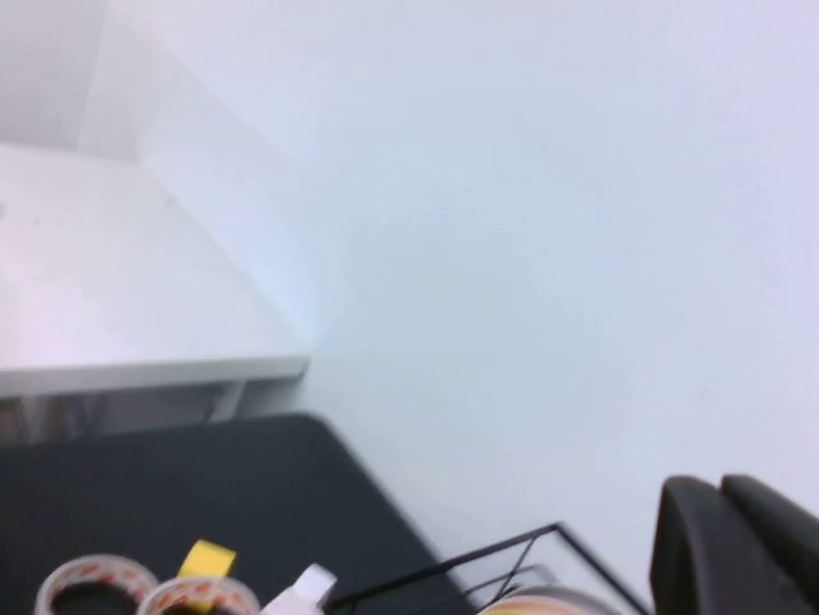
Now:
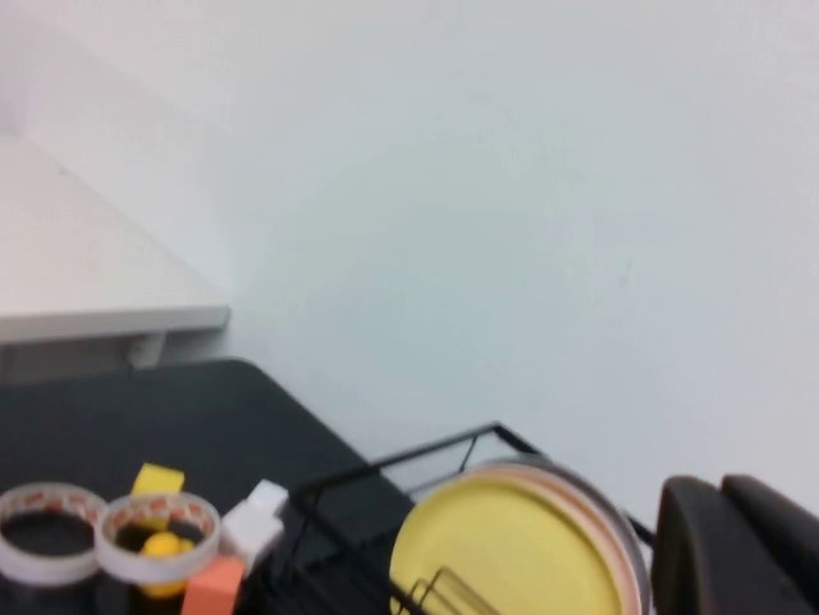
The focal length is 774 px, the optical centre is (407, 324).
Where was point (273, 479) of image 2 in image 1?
[323, 564]
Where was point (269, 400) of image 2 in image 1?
[332, 468]
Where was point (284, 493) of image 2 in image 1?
[332, 582]
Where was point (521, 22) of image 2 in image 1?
[616, 111]
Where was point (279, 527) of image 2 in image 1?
out of view
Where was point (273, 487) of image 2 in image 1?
[321, 573]
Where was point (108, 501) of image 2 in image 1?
[157, 580]
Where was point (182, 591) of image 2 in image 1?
out of view
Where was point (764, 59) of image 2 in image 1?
out of view
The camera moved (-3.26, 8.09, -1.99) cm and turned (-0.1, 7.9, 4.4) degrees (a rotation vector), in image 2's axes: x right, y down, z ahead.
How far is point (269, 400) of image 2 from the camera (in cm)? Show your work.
Match in image 1: (332, 468)
Lens distortion: small
Corrected for the turn = (332, 468) rotated by (0.1, -7.9, -4.4) degrees = (234, 479)
Shift in y = 479 - 400 = 79 px
Pixels from centre = 479 - 324 = 155 px
Depth = (focal length * move down - pixels from centre * move ahead) / shift = (774 * 8.09 - 155 * (-1.99)) / 79 = (6261.66 - (-308.45)) / 79 = 6570.11 / 79 = 83.2 cm
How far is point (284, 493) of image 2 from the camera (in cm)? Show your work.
Match in image 1: (332, 582)
Lens distortion: small
Corrected for the turn = (332, 582) rotated by (0.1, -7.9, -4.4) degrees = (243, 595)
Shift in y = 595 - 493 = 102 px
Pixels from centre = 595 - 324 = 271 px
Depth = (focal length * move down - pixels from centre * move ahead) / shift = (774 * 8.09 - 271 * (-1.99)) / 102 = (6261.66 - (-539.29)) / 102 = 6800.95 / 102 = 66.7 cm
